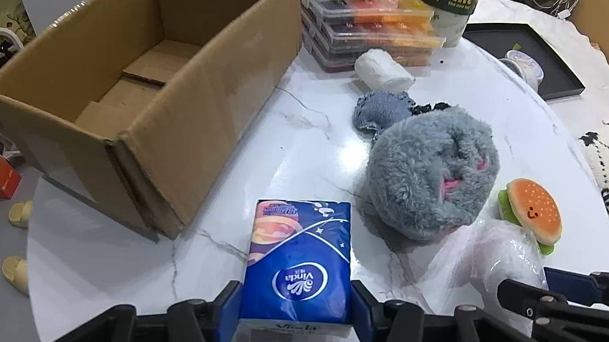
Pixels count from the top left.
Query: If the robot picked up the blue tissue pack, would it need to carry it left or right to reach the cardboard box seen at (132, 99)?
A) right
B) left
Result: B
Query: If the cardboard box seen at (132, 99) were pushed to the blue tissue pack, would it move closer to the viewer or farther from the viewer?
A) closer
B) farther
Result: A
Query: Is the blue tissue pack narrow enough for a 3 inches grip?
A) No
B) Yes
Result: B
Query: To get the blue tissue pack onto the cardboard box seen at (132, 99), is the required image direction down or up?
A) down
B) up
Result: B
